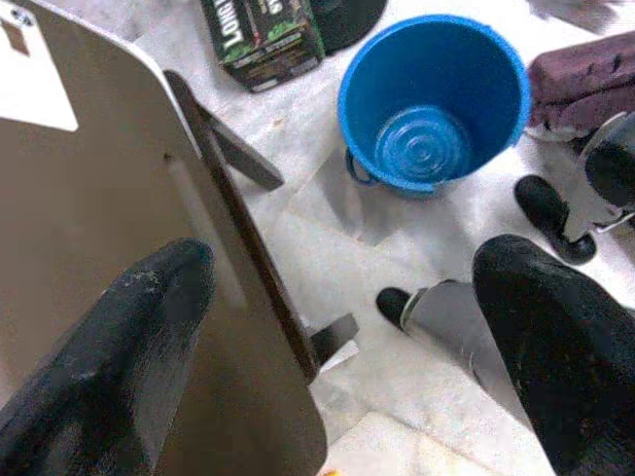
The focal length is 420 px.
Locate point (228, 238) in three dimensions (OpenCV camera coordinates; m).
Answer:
(-0.068, 0.000, 0.322)

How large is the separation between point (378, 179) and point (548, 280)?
0.543 meters

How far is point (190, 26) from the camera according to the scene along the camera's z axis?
0.952m

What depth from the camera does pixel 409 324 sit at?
0.453 m

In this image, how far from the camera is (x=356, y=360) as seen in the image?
2.623 feet

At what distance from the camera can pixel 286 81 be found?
0.889 m

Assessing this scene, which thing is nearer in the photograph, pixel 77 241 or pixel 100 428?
pixel 100 428

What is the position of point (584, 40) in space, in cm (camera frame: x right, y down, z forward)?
(50.5, -37.5, 78.4)

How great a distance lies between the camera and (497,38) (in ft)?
1.938

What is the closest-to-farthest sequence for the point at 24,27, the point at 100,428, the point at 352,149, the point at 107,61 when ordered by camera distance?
the point at 100,428 < the point at 24,27 < the point at 107,61 < the point at 352,149

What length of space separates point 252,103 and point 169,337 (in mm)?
891

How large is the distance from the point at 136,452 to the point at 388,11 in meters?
0.966

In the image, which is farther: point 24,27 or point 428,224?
point 428,224

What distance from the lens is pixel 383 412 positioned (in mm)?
784

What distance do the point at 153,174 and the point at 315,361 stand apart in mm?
242

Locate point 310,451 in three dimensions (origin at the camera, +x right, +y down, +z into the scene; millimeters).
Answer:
(-5, 144, 279)

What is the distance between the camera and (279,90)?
0.895 metres

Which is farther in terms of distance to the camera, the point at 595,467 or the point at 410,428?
the point at 410,428

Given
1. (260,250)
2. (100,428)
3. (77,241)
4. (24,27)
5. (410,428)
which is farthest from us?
(410,428)

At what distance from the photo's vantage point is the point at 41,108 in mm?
236

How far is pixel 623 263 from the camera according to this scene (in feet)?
2.236

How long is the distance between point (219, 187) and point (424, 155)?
0.479 m

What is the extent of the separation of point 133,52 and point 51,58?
10.9 centimetres
